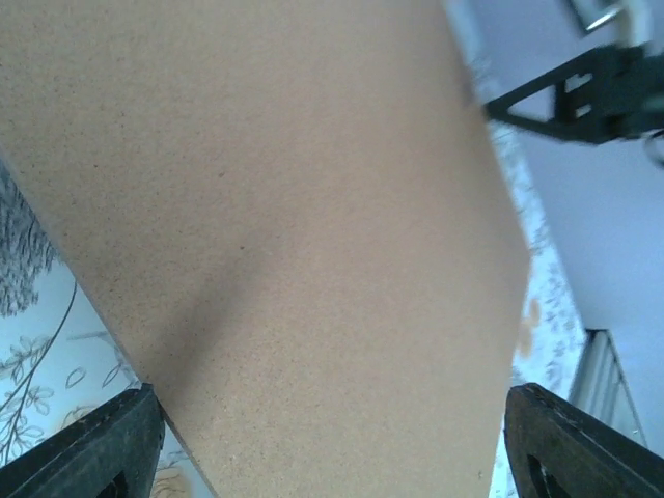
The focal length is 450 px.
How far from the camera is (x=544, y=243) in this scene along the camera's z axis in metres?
0.49

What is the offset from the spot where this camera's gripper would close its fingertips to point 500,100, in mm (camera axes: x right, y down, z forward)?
(130, -149, 251)

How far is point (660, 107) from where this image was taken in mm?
315

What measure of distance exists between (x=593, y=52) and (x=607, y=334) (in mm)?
430

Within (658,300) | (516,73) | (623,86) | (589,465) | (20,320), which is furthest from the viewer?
(658,300)

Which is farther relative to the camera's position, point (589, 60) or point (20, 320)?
point (589, 60)

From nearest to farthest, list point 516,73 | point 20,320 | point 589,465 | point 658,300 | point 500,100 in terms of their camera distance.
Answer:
point 589,465
point 20,320
point 500,100
point 516,73
point 658,300

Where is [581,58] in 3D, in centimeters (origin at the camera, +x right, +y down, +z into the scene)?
(17.3, -13.2, 31.1)

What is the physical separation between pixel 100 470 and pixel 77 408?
0.315ft

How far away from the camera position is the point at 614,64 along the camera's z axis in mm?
305

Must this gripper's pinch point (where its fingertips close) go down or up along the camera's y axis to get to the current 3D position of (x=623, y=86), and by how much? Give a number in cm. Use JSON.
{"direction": "up", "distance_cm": 14.5}

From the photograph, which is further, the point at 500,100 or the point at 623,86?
the point at 500,100

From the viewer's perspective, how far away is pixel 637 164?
0.48 meters

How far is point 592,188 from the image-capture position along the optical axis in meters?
0.52

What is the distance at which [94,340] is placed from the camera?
15.8cm

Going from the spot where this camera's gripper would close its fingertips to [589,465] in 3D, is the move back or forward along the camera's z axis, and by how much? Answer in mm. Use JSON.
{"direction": "back", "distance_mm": 31}

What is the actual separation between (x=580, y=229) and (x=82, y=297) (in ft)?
1.82

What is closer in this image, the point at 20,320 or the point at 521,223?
the point at 20,320

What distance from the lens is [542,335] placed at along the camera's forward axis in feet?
1.48

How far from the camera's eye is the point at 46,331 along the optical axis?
147 mm

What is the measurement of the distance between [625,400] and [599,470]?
2.214 feet

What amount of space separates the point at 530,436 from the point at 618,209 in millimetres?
526

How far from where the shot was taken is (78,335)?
0.15 metres

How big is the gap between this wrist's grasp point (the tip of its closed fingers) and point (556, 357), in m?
0.45

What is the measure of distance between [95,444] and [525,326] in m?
0.42

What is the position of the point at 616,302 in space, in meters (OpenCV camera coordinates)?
(0.362, 0.068, 0.573)

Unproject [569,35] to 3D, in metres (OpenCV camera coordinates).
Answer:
(0.238, -0.214, 0.450)
